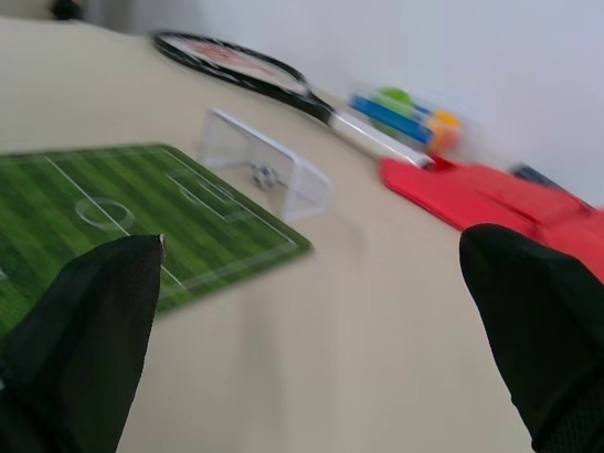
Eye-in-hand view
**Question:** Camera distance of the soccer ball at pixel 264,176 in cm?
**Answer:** 41.5 centimetres

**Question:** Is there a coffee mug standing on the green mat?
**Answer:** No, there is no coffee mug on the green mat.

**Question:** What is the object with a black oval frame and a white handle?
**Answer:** It is a racket, like one used for tennis.

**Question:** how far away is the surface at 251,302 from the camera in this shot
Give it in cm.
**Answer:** 25.1 centimetres

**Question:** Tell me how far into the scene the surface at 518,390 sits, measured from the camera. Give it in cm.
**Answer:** 8.0 centimetres

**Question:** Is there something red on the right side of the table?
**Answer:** Yes, a red item is lying on the right side of the table.

